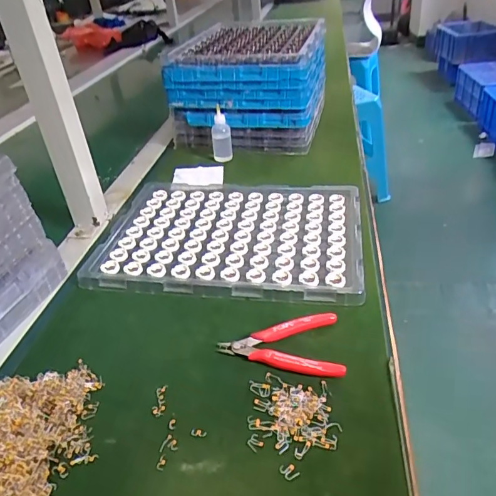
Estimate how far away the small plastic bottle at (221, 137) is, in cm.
84.4
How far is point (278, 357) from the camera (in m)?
0.45
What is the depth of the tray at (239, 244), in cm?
63.2
